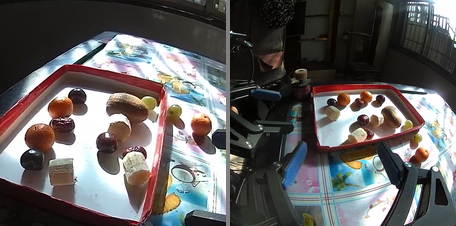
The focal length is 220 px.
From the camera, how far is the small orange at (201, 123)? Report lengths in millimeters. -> approximately 326 mm
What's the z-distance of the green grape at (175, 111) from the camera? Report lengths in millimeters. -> approximately 364 mm
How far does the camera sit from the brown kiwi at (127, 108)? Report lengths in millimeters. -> approximately 311 mm
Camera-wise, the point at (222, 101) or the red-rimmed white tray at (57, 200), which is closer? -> the red-rimmed white tray at (57, 200)
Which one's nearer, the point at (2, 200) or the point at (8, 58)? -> the point at (2, 200)
